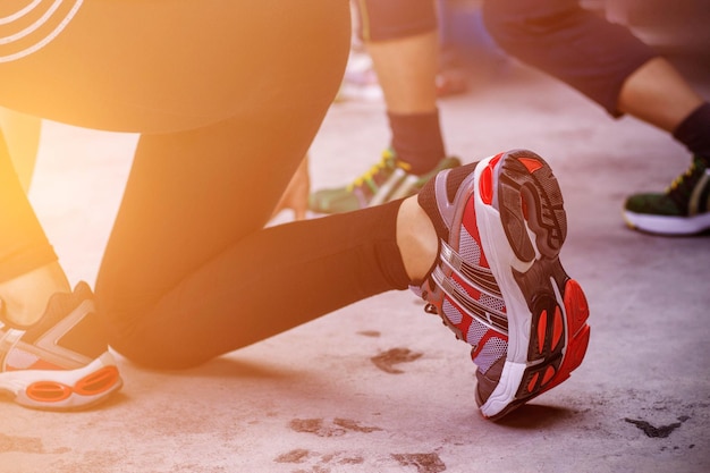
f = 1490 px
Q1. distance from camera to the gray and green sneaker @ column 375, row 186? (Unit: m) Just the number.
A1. 2.38

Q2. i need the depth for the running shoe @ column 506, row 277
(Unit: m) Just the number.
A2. 1.45

